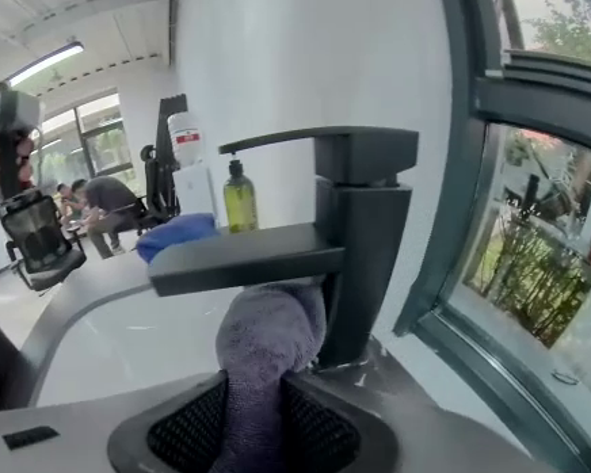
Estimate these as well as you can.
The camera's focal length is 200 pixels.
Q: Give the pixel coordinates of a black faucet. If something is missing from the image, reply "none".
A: (358,221)
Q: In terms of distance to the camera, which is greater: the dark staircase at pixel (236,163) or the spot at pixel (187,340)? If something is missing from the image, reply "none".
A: none
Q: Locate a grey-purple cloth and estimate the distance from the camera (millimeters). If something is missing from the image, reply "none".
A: (271,332), 96 mm
